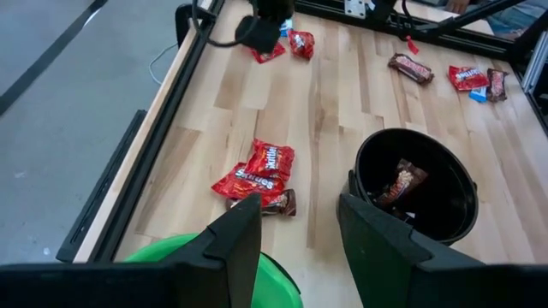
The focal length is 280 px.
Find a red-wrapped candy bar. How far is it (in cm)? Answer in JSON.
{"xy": [301, 38], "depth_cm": 57.2}
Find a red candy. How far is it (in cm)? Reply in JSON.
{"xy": [467, 78], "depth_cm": 61.0}
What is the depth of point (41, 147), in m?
1.26
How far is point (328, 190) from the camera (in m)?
0.42
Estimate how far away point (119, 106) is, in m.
1.44
